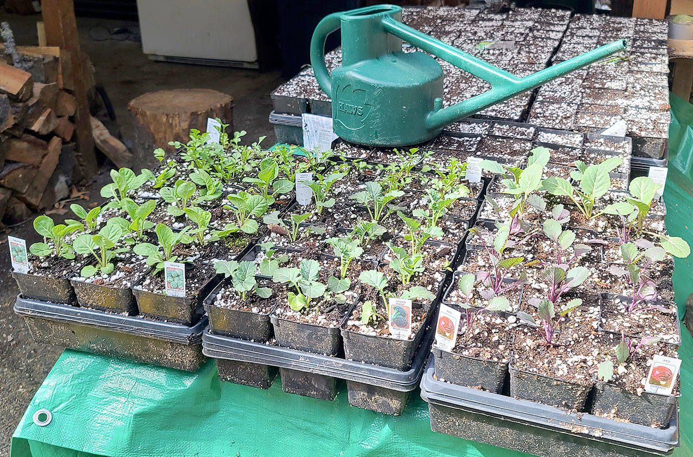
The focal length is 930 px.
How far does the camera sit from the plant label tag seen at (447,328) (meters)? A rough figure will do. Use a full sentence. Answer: Along the camera's viewing axis, the plant label tag seen at (447,328) is 1.07m out.
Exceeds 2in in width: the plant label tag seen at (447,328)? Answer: no
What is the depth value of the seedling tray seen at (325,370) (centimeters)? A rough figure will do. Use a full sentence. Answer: The seedling tray seen at (325,370) is at a depth of 114cm.
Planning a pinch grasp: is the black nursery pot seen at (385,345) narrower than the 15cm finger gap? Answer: yes
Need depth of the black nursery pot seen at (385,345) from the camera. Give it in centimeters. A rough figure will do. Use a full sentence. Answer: Along the camera's viewing axis, the black nursery pot seen at (385,345) is 111cm out.
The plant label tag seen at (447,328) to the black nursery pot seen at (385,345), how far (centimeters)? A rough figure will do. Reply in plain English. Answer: Straight-line distance, the plant label tag seen at (447,328) to the black nursery pot seen at (385,345): 8cm.
